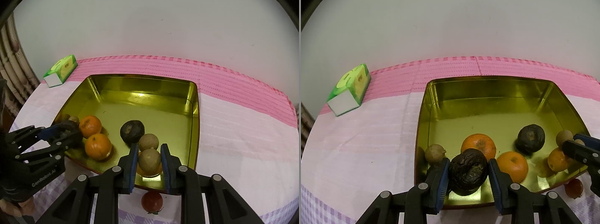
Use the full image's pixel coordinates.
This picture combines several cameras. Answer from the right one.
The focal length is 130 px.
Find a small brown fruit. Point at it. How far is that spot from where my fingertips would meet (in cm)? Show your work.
Where the fingertips would meet: pixel (468, 161), depth ~ 13.1 cm
Small brown fruit: pixel (435, 152), depth ~ 14.2 cm
Forward = object depth - fingertip depth = 14.2 - 13.1 = 1.1 cm
Right of the fingertips ~ -3.7 cm
Down from the fingertips ~ -0.7 cm
Total distance = sqrt(forward**2 + right**2 + down**2) = sqrt(1.1**2 + (-3.7)**2 + (-0.7)**2) = 3.9 cm
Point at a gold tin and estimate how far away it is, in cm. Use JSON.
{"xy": [547, 90], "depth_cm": 21.6}
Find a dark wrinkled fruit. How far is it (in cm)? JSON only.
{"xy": [468, 170], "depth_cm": 10.2}
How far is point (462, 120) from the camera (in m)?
0.201
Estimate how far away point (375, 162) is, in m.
0.153
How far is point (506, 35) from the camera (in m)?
0.285
